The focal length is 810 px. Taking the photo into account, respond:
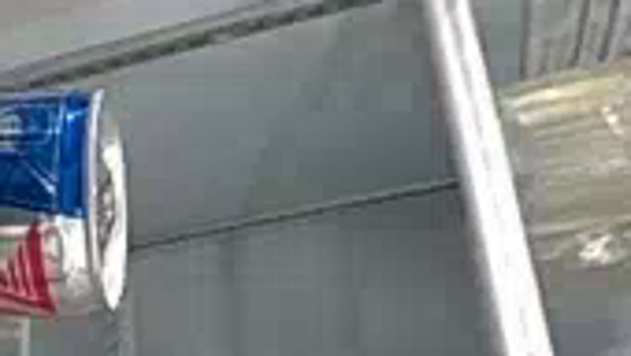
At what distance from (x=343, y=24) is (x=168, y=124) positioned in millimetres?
126

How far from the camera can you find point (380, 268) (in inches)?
25.06

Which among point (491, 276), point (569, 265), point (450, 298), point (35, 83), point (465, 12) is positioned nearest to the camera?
point (491, 276)

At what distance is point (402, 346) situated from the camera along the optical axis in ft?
2.029

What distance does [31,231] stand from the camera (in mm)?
146

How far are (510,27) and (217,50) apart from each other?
0.467ft

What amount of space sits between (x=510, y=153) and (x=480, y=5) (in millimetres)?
96

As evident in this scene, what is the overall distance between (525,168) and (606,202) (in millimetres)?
33

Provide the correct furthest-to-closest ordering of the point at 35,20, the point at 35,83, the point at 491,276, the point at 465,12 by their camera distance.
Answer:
the point at 35,83 > the point at 35,20 > the point at 465,12 > the point at 491,276

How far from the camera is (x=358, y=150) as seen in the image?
1.734 feet

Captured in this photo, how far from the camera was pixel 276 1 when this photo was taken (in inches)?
13.95

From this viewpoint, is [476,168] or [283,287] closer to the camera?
[476,168]

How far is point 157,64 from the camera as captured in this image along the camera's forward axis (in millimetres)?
384

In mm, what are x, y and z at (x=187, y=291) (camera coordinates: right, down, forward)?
(-107, 94, 659)

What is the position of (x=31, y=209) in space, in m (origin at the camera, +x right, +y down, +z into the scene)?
(-0.054, 0.006, 0.147)

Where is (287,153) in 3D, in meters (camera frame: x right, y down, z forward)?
(-0.019, -0.015, 0.517)

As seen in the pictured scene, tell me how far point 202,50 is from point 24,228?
24.3cm

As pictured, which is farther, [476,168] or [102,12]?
[102,12]

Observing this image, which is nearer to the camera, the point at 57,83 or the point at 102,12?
the point at 102,12

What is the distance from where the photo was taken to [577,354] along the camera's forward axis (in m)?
0.597

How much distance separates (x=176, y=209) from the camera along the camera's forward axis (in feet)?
1.920

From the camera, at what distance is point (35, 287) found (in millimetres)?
148

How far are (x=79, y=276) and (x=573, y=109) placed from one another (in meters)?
0.218
